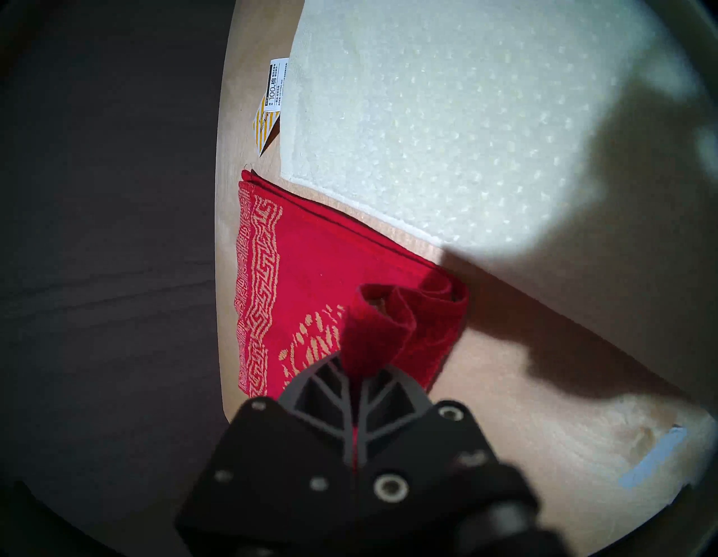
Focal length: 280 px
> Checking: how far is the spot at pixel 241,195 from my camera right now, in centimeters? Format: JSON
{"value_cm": 28.5}
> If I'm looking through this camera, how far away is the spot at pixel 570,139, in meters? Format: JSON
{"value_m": 0.086}
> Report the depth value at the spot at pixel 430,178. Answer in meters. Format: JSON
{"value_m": 0.134}
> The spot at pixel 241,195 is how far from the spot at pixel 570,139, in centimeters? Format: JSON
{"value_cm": 28.5}
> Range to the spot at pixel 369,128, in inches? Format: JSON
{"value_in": 6.1}
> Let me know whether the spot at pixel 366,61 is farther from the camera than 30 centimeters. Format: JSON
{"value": false}
